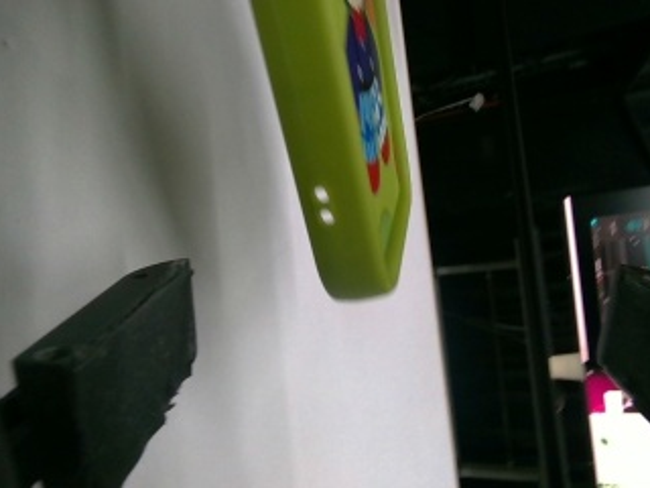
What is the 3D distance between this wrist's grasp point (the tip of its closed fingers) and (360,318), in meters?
0.157

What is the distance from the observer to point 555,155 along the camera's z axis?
4.703 ft

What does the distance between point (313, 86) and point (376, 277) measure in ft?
0.139

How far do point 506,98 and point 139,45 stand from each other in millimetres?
1206

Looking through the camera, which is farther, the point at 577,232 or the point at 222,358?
the point at 577,232

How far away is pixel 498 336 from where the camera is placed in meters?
1.919

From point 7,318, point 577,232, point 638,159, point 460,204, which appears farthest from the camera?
point 460,204

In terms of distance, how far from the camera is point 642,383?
77 mm

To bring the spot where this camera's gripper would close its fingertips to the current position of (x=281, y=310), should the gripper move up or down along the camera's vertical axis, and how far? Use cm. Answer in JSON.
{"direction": "down", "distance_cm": 2.0}

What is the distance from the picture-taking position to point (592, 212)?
4.756ft

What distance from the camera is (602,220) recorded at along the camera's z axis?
4.721 ft

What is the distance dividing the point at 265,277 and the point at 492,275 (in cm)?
187.9

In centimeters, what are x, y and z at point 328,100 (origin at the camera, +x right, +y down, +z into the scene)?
(0.1, -2.7, 8.2)

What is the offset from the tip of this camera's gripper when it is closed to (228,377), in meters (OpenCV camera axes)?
(-0.049, 0.037, 0.043)

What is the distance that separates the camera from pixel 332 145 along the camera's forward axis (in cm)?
8.7

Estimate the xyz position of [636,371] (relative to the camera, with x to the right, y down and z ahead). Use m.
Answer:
(0.058, 0.024, 0.078)

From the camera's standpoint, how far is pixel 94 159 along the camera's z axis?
11.9 centimetres

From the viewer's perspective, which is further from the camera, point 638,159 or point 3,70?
point 638,159

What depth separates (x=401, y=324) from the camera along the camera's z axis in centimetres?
33.2

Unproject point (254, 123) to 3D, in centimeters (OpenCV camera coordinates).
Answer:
(-2.9, -5.1, 18.8)

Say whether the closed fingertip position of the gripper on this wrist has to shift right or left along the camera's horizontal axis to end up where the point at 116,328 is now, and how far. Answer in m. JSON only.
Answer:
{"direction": "left", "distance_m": 0.045}

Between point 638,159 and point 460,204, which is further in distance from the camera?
point 460,204

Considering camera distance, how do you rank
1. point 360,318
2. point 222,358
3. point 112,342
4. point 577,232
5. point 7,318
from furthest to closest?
1. point 577,232
2. point 360,318
3. point 222,358
4. point 7,318
5. point 112,342

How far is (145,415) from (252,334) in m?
0.097

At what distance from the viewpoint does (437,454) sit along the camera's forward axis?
37.8 centimetres

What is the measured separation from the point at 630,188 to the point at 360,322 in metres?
1.461

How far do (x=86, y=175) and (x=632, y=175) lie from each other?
5.283ft
